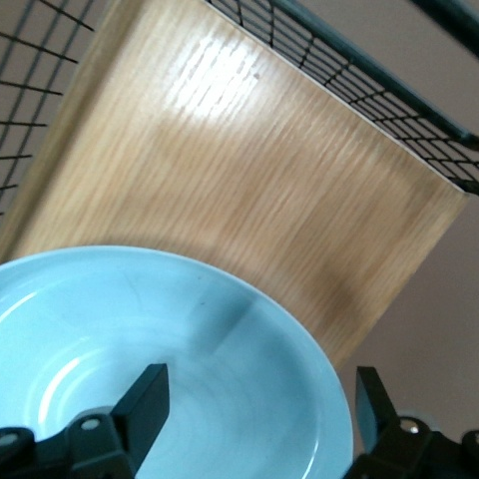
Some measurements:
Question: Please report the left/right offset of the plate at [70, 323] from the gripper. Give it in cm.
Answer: 7.8 cm to the left

